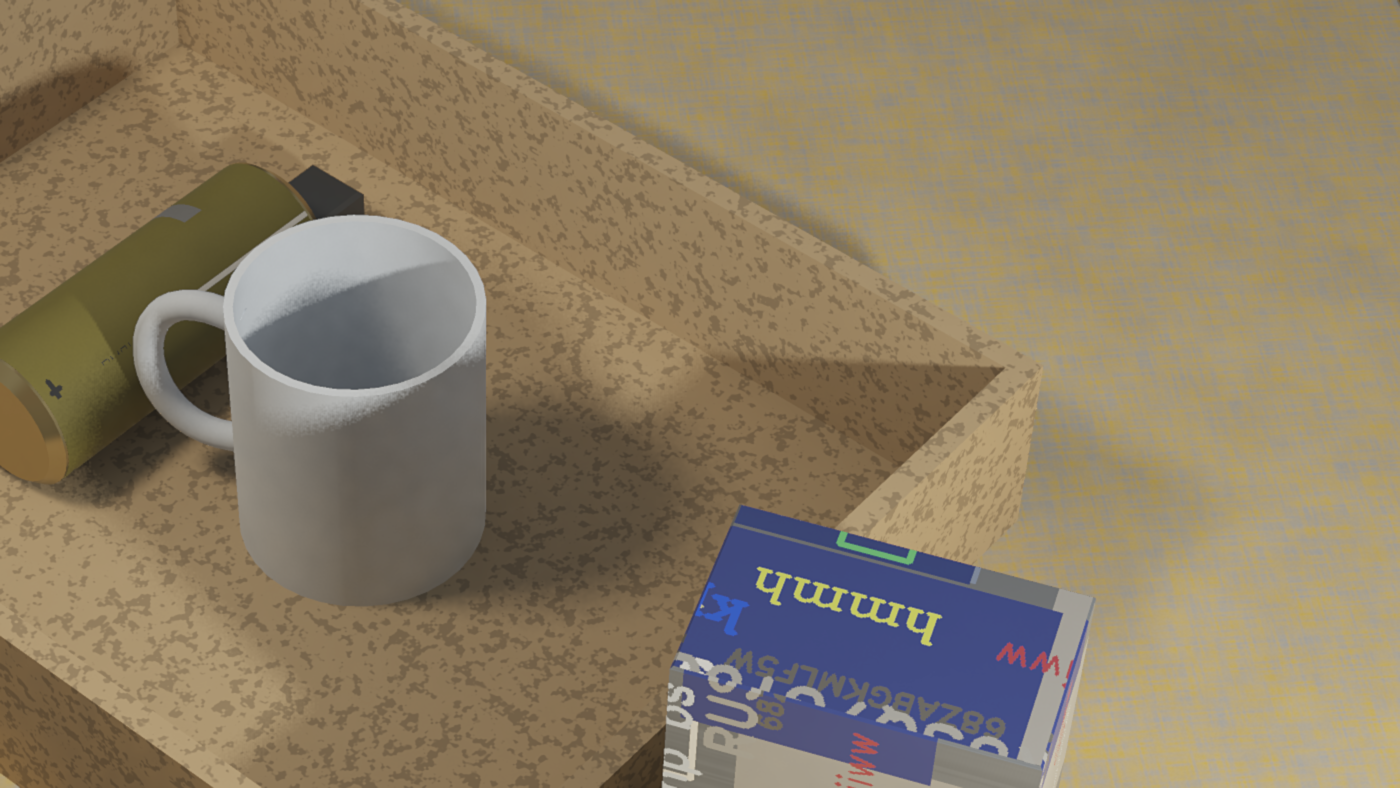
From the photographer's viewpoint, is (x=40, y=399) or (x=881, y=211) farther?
(x=881, y=211)

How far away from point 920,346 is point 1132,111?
0.756 ft

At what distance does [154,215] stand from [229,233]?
8.9 centimetres

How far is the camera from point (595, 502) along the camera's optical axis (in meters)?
1.146

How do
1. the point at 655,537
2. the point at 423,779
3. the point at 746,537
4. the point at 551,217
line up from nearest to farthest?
the point at 746,537
the point at 423,779
the point at 655,537
the point at 551,217

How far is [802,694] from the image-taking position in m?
0.876

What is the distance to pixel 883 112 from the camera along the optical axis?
1.301 meters

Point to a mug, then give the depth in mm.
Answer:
(342, 455), 1057 mm

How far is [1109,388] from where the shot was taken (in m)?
1.200

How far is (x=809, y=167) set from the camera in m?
1.276

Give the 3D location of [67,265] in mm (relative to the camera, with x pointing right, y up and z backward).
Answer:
(-229, 47, -1216)

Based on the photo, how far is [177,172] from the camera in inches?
49.36

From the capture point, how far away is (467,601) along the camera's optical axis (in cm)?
111.2

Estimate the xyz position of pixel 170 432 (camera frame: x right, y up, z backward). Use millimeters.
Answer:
(-183, -13, -1160)

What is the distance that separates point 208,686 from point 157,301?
12.6 centimetres

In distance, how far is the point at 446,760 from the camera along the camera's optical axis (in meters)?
1.065

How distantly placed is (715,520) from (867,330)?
0.272 ft

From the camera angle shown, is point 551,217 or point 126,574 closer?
point 126,574
